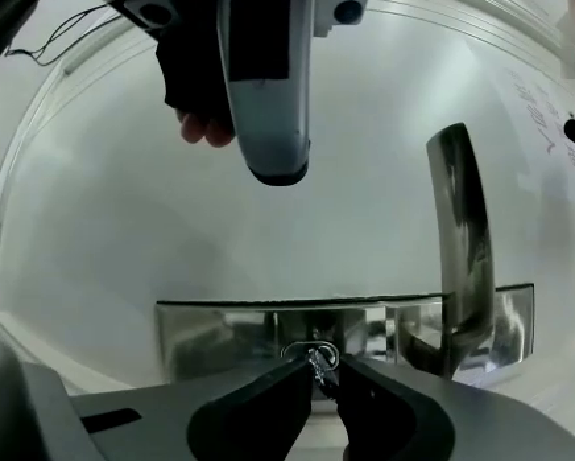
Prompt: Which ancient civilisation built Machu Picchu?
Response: The Inca

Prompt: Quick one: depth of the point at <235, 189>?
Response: 17.3cm

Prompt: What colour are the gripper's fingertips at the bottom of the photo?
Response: The gripper's fingertips are black.

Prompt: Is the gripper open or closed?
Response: Nearly closed

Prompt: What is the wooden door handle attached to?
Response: The handle looks like shiny metal rather than wood, and it is attached to a shiny metal plate.

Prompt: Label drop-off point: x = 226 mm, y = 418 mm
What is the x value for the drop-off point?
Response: The x value for the drop-off point is 226 mm.

